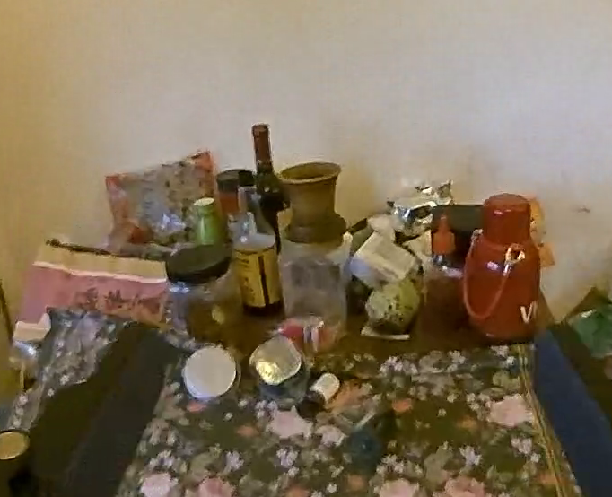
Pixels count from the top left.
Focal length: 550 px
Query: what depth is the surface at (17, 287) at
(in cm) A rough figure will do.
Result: 126 cm
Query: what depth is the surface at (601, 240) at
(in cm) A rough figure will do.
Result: 100 cm
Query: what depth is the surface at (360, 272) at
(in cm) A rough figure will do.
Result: 87 cm
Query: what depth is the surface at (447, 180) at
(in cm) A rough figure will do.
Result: 100 cm
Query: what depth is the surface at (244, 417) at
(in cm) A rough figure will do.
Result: 66 cm
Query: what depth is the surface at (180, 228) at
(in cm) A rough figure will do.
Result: 105 cm
